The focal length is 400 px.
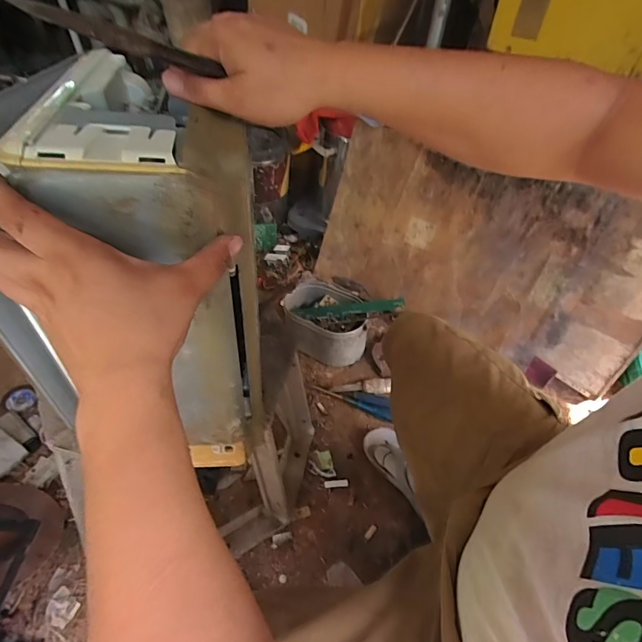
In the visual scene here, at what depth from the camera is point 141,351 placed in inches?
8.63

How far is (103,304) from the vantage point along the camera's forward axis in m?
0.221

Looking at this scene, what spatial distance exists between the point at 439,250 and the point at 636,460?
0.950 m

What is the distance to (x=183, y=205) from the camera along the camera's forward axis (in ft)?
0.826

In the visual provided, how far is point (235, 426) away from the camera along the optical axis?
45.8 centimetres

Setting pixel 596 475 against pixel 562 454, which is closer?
pixel 596 475

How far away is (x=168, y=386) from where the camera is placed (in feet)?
0.737

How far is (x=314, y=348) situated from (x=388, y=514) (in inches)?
16.87

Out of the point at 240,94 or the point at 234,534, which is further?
the point at 234,534

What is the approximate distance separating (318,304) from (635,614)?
98.1 centimetres

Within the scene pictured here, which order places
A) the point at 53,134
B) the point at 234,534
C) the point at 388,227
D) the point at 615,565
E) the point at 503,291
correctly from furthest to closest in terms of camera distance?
the point at 388,227 → the point at 503,291 → the point at 234,534 → the point at 53,134 → the point at 615,565

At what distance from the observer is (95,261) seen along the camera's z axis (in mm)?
226

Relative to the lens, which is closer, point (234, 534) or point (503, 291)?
point (234, 534)

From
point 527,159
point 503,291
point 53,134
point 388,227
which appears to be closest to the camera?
point 53,134

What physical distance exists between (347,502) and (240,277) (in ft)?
2.302

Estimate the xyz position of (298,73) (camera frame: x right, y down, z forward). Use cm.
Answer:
(-1.6, -17.8, 28.4)

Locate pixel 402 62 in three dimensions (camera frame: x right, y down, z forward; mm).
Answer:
(59, -187, 284)

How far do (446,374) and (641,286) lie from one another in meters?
0.718

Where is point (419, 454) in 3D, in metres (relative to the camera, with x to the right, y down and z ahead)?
(0.135, 0.184, 0.547)

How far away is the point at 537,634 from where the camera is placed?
0.228 metres

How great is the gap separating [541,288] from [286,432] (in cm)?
74.6

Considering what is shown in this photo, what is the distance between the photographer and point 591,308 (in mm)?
997

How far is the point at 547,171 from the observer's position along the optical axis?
321 mm
